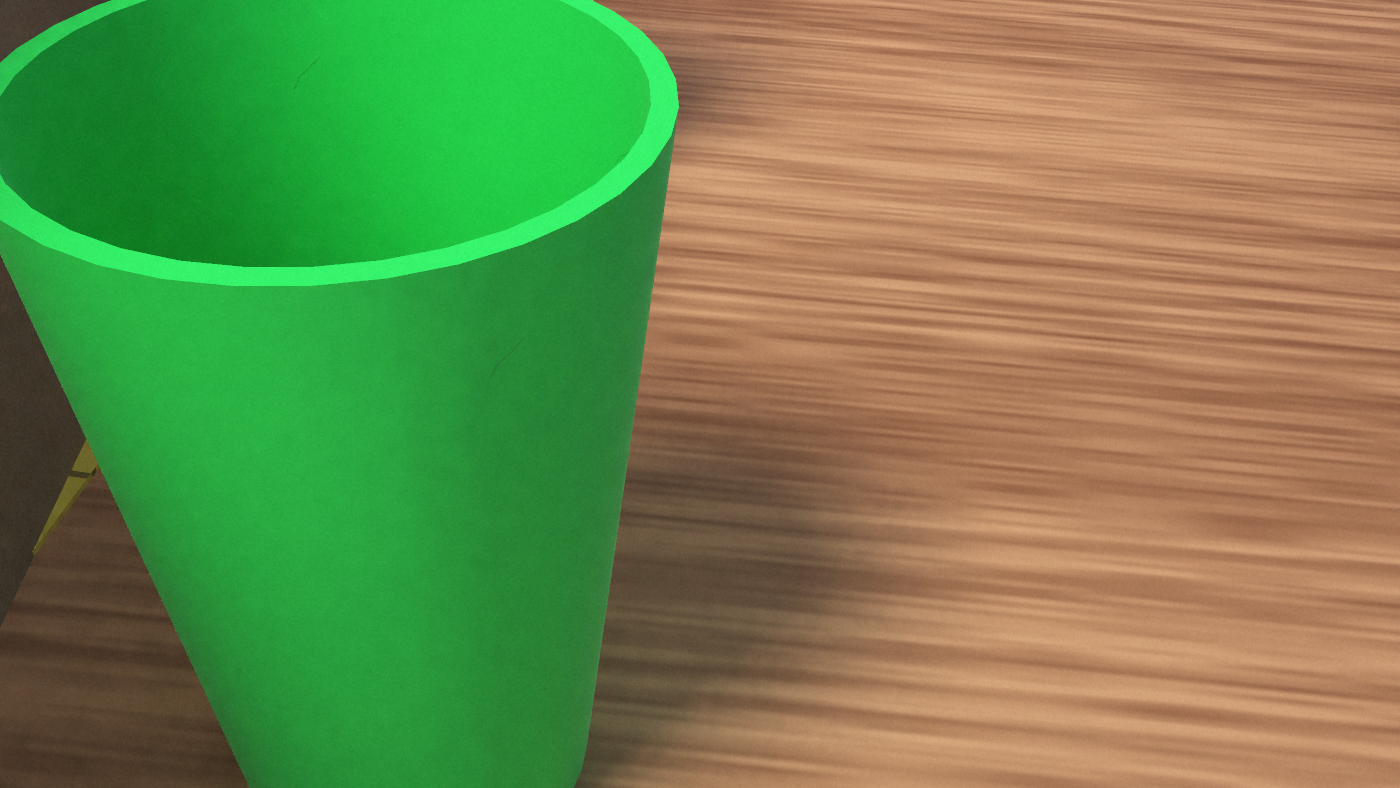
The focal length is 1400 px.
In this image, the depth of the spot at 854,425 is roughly 0.283 m.
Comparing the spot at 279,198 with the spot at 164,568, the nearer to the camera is the spot at 164,568.
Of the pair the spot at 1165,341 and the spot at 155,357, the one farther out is the spot at 1165,341.
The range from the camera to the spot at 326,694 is 0.165 m.
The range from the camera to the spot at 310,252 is 0.195 m.
